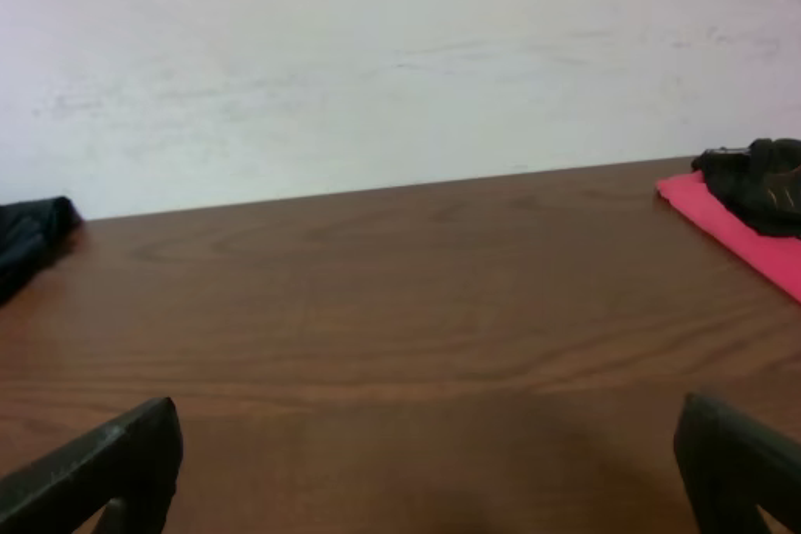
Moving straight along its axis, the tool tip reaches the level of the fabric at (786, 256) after 272 mm.
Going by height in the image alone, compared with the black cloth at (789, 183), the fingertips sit lower.
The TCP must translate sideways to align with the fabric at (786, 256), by 272 mm right.
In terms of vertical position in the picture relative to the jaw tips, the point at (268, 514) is further down.
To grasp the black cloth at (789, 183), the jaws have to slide right.
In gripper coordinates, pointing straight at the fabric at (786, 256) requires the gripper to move down.
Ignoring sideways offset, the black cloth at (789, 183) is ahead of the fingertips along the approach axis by 323 mm.
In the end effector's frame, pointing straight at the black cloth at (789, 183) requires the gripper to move down.
